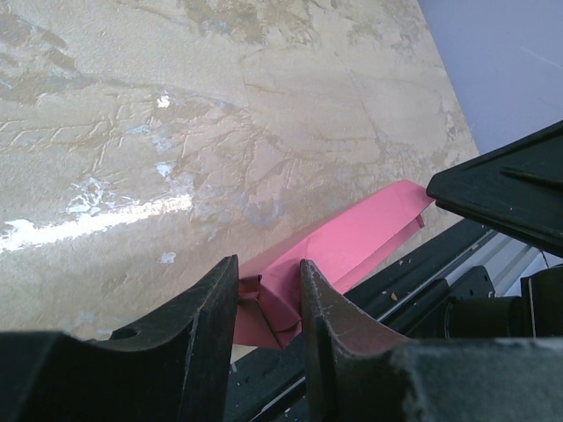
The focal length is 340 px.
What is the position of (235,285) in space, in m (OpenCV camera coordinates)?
(-0.019, 0.026, 0.124)

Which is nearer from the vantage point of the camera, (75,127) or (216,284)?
(216,284)

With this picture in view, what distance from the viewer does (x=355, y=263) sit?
0.530 ft

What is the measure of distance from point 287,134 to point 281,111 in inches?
0.80

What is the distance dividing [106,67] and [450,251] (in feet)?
1.197

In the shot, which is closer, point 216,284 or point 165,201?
point 216,284

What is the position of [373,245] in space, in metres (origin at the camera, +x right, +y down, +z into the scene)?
(0.043, 0.016, 0.170)

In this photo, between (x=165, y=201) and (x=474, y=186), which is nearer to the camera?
(x=474, y=186)

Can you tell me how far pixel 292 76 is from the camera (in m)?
0.290

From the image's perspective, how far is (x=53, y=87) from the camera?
181 millimetres

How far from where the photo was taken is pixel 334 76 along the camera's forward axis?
12.74 inches

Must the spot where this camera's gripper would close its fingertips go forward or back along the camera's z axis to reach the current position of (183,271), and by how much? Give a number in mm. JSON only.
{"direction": "forward", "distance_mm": 49}

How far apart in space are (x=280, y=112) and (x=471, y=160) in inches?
5.92

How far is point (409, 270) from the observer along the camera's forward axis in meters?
0.346

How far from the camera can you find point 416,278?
34.8 cm

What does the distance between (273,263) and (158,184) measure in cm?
9.9

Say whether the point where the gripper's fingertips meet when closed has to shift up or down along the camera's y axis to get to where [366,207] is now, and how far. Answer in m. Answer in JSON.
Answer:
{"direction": "up", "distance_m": 0.027}

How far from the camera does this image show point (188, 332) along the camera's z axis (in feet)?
0.246

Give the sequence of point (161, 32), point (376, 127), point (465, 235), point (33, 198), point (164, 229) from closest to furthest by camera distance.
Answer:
point (33, 198), point (164, 229), point (161, 32), point (376, 127), point (465, 235)

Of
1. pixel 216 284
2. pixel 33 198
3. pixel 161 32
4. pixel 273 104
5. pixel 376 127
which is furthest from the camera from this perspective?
pixel 376 127

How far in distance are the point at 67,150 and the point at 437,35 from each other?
541 millimetres

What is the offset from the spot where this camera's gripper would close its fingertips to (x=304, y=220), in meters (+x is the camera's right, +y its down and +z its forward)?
(0.022, -0.020, 0.112)

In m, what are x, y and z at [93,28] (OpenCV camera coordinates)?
(-0.115, -0.110, 0.201)

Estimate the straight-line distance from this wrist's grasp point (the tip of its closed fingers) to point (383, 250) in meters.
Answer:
0.068

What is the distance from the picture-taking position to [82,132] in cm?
18.4

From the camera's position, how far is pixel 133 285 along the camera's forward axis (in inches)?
7.08

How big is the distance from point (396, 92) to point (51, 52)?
0.320 meters
